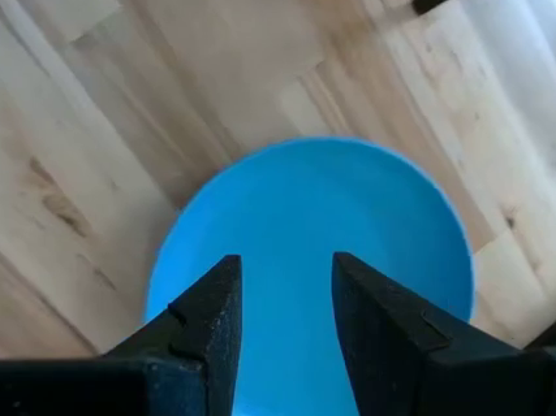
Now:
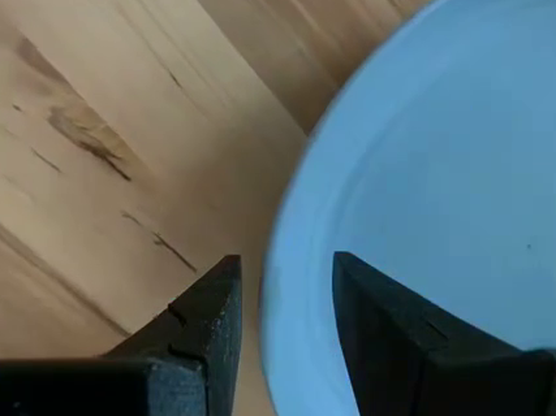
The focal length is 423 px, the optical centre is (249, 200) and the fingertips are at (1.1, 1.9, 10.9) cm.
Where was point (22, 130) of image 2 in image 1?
[25, 206]
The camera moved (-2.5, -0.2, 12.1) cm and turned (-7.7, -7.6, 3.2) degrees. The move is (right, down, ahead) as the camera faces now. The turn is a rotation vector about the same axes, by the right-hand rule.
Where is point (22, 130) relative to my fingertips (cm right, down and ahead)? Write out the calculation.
In image 1: (25, 206)
Lens distortion: small
Corrected for the turn = (25, 206) rotated by (7.7, 7.6, -3.2) degrees = (91, 161)
Shift in x = 91 − 22 = 69 px
Pixels from centre = 91 − 249 = -158 px
Depth = (focal length × move right − pixels from centre × move ahead) / shift = (423 × (-2.5) − (-158) × 12.1) / 69 = (-1057.5 − (-1911.8)) / 69 = 854.3 / 69 = 12.4 cm
Right of the camera = (x − centre x) × depth / focal length = (22 − 249) × 12.4 / 423 = -6.7 cm
Down from the camera = (y − centre y) × depth / focal length = (130 − 200) × 12.4 / 423 = -2.1 cm
From the fingertips = (right, down, depth) − fingertips = (-6.7, -2.1, 12.4) − (1.1, 1.9, 10.9) = (-7.8, -4.0, 1.5) cm
Is that point where the fingertips would close? no
